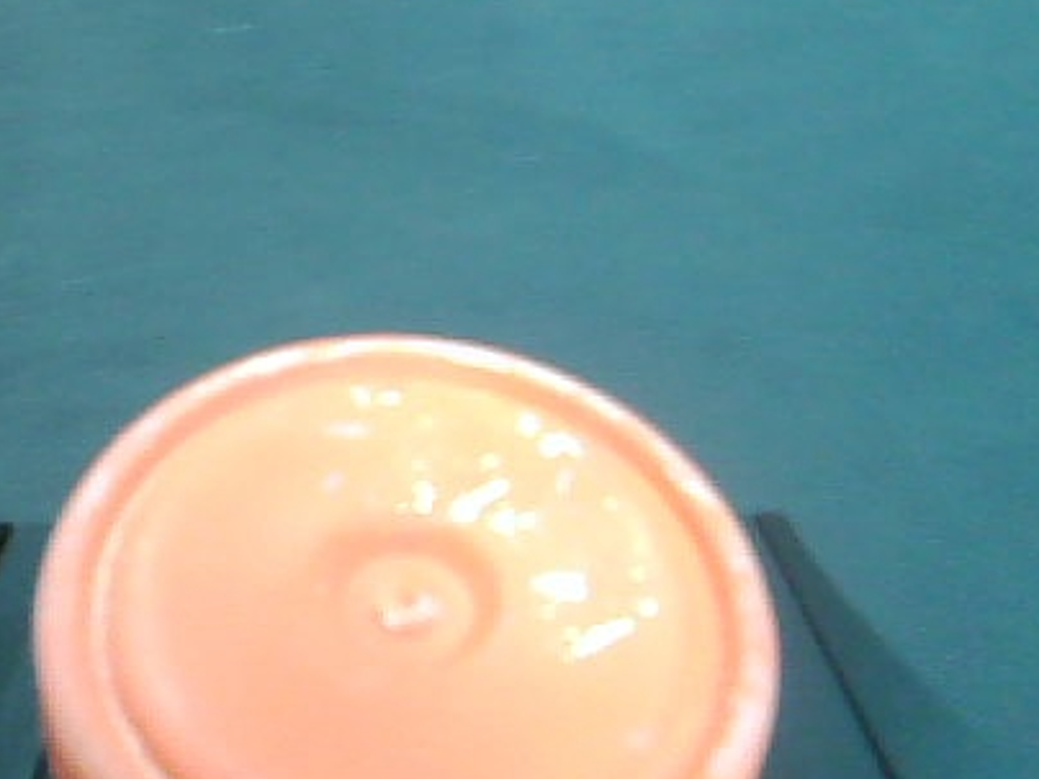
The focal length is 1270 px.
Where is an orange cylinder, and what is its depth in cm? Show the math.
Location: (405, 631)
Endpoints: (37, 624), (772, 624)
Size in pixels = 772 - 37 = 735 px
Real size ≈ 4.8 cm
Depth = focal length · real size / size in pixels = 1270 · 4.8 / 735 = 8.3 cm
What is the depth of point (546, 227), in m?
0.55
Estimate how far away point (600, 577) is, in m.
0.09
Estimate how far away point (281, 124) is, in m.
0.59
